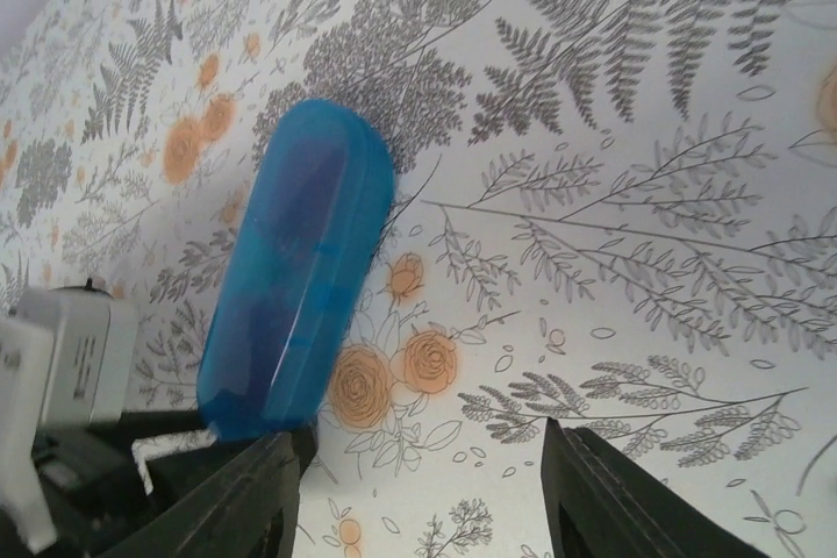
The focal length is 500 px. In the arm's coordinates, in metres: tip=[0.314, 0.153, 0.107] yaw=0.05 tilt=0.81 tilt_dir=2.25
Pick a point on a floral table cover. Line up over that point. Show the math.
Floral table cover: at (634, 284)
Where the gripper would land: (581, 420)
Gap right in the picture ≈ 0.021 m
Gap up in the picture ≈ 0.046 m
Picture right, in the arm's axes = (cos(yaw), sin(yaw)) = (cos(0.05), sin(0.05)) = (0.999, 0.050)
Picture up, in the arm's axes = (-sin(yaw), cos(yaw)) = (-0.050, 0.999)
Move = gap right × picture right + gap up × picture up = 0.021 × (0.999, 0.050) + 0.046 × (-0.050, 0.999) = (0.019, 0.047) m
New position = tip + move = (0.314, 0.153) + (0.019, 0.047) = (0.333, 0.200) m
Distance to move = √(0.019² + 0.047²) = 0.051 m
Lined up already (within 0.02 m)? 0.051 ≥ 0.02, so no
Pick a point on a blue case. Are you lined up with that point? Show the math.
Blue case: at (323, 188)
Where the gripper would land: (581, 420)
Gap right in the picture ≈ -0.090 m
Gap up in the picture ≈ 0.094 m
Picture right, in the arm's axes = (cos(yaw), sin(yaw)) = (cos(0.05), sin(0.05)) = (0.999, 0.050)
Picture up, in the arm's axes = (-sin(yaw), cos(yaw)) = (-0.050, 0.999)
Move = gap right × picture right + gap up × picture up = -0.090 × (0.999, 0.050) + 0.094 × (-0.050, 0.999) = (-0.095, 0.089) m
New position = tip + move = (0.314, 0.153) + (-0.095, 0.089) = (0.219, 0.242) m
Distance to move = √((-0.095)² + 0.089²) = 0.130 m
Lined up (within 0.02 m)? 0.130 ≥ 0.02, so no
